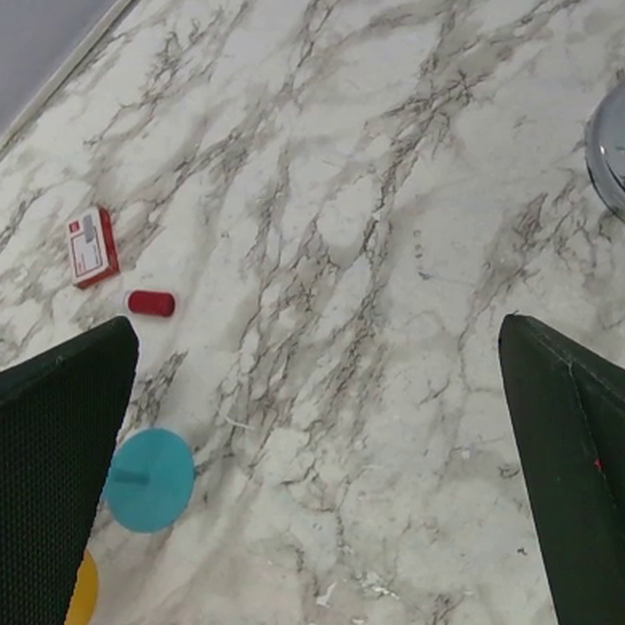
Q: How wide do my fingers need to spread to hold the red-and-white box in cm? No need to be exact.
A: 4 cm
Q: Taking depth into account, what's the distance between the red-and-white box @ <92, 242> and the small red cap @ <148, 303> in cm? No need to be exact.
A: 9 cm
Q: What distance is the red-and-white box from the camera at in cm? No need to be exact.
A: 56 cm
